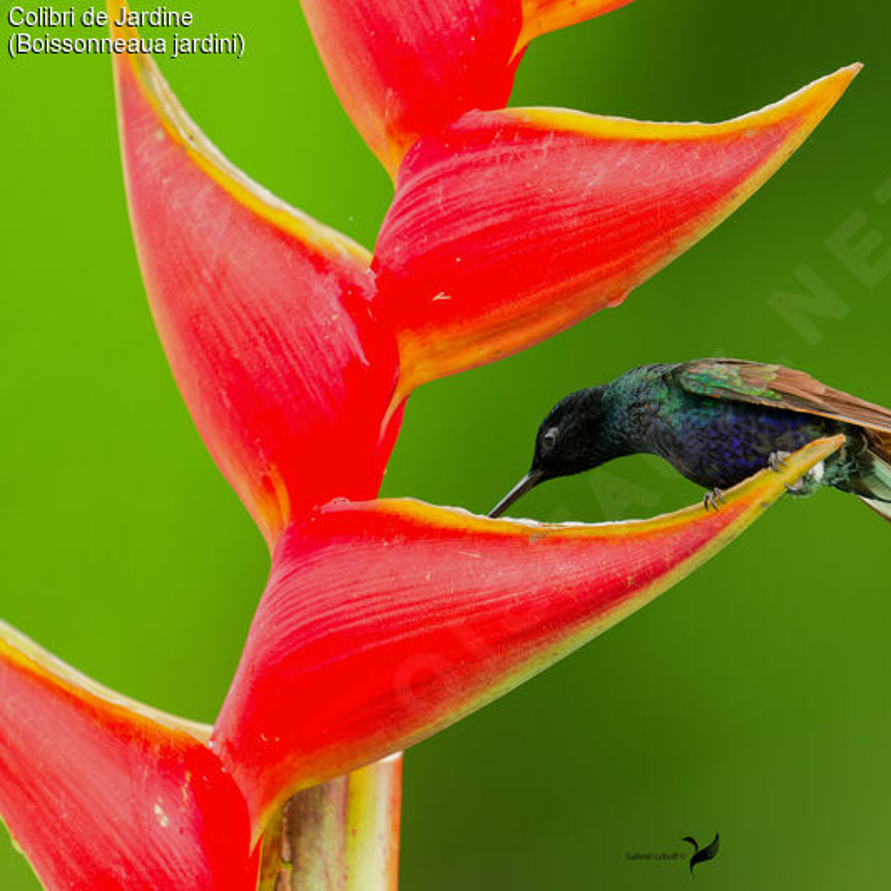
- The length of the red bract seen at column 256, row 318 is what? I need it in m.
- About 0.096 m
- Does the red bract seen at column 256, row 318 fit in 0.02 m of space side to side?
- No
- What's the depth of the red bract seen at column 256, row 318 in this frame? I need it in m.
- About 0.412 m
